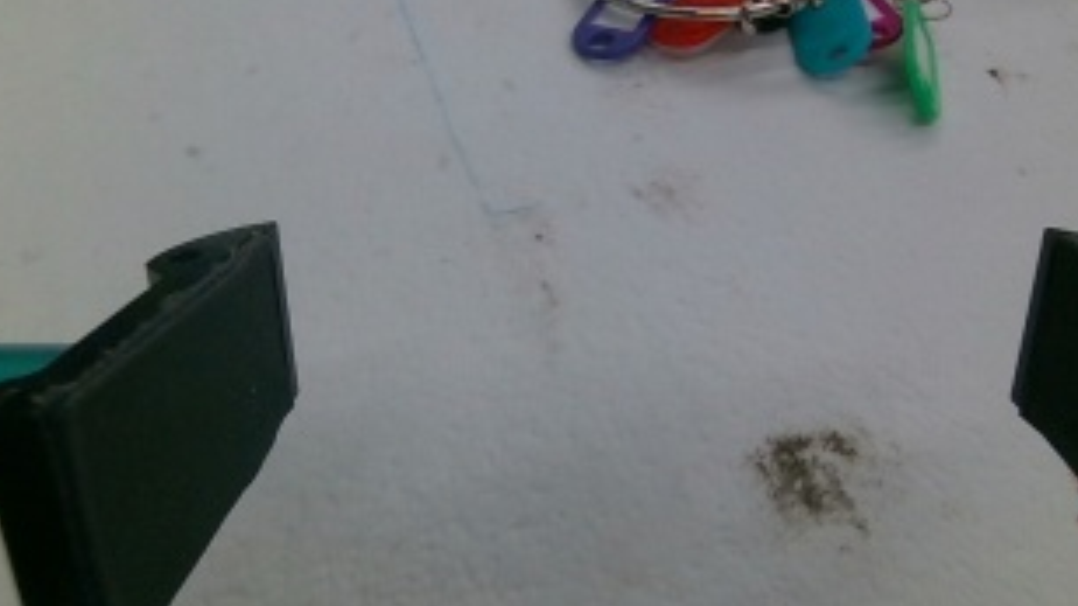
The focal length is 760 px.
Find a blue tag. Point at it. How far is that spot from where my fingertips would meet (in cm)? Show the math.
Where the fingertips would meet: pixel (642, 264), depth ≈ 11.4 cm
Blue tag: pixel (827, 29), depth ≈ 22.8 cm
Forward = object depth - fingertip depth = 22.8 - 11.4 = 11.4 cm
Right of the fingertips ≈ 6.5 cm
Down from the fingertips ≈ -6.3 cm
Total distance = √(forward² + right² + down²) = √(11.4² + 6.5² + (-6.3)²) = 14.6 cm
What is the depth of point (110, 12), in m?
0.213
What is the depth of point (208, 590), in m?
0.122
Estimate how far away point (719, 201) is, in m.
0.190
